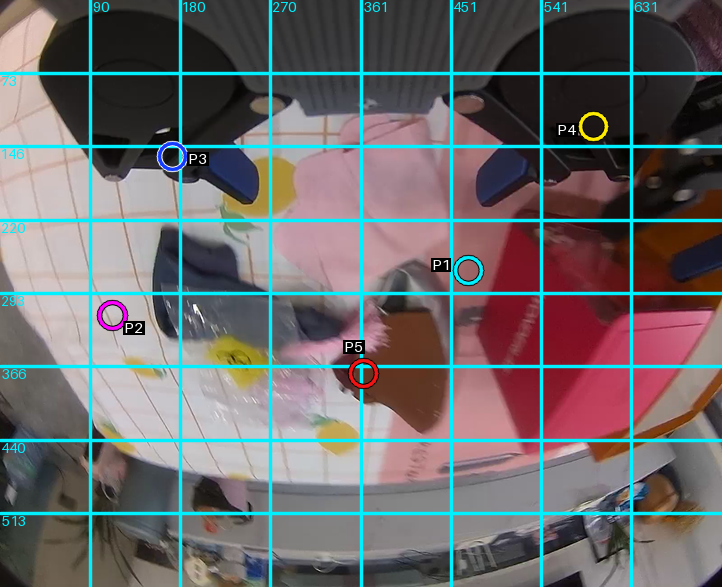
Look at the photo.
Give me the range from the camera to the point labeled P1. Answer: Approximately 232 mm.
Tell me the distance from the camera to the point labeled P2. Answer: Approximately 229 mm.
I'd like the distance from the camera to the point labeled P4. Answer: Approximately 57 mm.
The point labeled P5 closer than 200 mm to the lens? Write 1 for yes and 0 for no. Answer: 0
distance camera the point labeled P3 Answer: Approximately 79 mm.
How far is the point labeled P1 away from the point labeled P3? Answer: Approximately 200 mm.
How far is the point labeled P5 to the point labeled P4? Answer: Approximately 240 mm.
